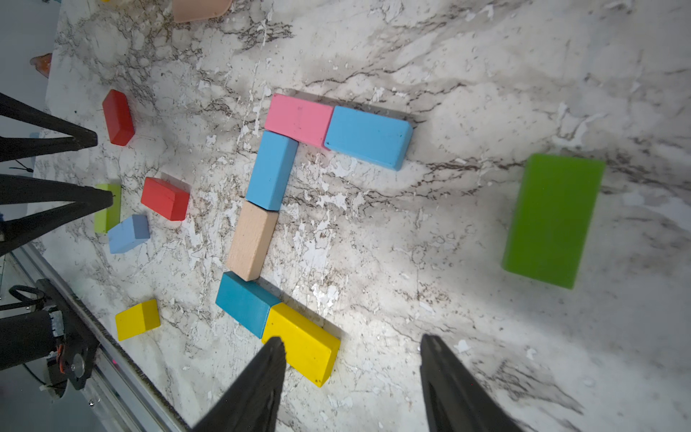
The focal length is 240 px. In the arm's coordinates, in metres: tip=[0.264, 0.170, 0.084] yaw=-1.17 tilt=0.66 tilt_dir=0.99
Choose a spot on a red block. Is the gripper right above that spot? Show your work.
Red block: at (116, 108)
Spot straight below the gripper: (393, 301)
Error right in the picture ≈ -0.346 m
Error up in the picture ≈ 0.188 m
Picture right, in the arm's axes = (cos(yaw), sin(yaw)) = (cos(-1.17), sin(-1.17)) = (0.390, -0.921)
Picture up, in the arm's axes = (-sin(yaw), cos(yaw)) = (0.921, 0.390)
Move = error right × picture right + error up × picture up = -0.346 × (0.390, -0.921) + 0.188 × (0.921, 0.390) = (0.038, 0.392) m
Target = tip + move = (0.264, 0.170) + (0.038, 0.392) = (0.302, 0.562) m
Distance to move = √(0.038² + 0.392²) = 0.394 m
Lined up (within 0.02 m)? 0.394 ≥ 0.02, so no
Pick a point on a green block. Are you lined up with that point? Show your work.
Green block: at (560, 186)
Spot straight below the gripper: (393, 301)
Error right in the picture ≈ 0.090 m
Error up in the picture ≈ 0.066 m
Picture right, in the arm's axes = (cos(yaw), sin(yaw)) = (cos(-1.17), sin(-1.17)) = (0.390, -0.921)
Picture up, in the arm's axes = (-sin(yaw), cos(yaw)) = (0.921, 0.390)
Move = error right × picture right + error up × picture up = 0.090 × (0.390, -0.921) + 0.066 × (0.921, 0.390) = (0.096, -0.057) m
Target = tip + move = (0.264, 0.170) + (0.096, -0.057) = (0.360, 0.113) m
Distance to move = √(0.096² + (-0.057)²) = 0.112 m
Lined up (within 0.02 m)? 0.112 ≥ 0.02, so no
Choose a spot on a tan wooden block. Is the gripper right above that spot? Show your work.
Tan wooden block: at (257, 219)
Spot straight below the gripper: (393, 301)
Error right in the picture ≈ -0.111 m
Error up in the picture ≈ 0.054 m
Picture right, in the arm's axes = (cos(yaw), sin(yaw)) = (cos(-1.17), sin(-1.17)) = (0.390, -0.921)
Picture up, in the arm's axes = (-sin(yaw), cos(yaw)) = (0.921, 0.390)
Move = error right × picture right + error up × picture up = -0.111 × (0.390, -0.921) + 0.054 × (0.921, 0.390) = (0.006, 0.123) m
Target = tip + move = (0.264, 0.170) + (0.006, 0.123) = (0.270, 0.293) m
Distance to move = √(0.006² + 0.123²) = 0.123 m
Lined up (within 0.02 m)? 0.123 ≥ 0.02, so no
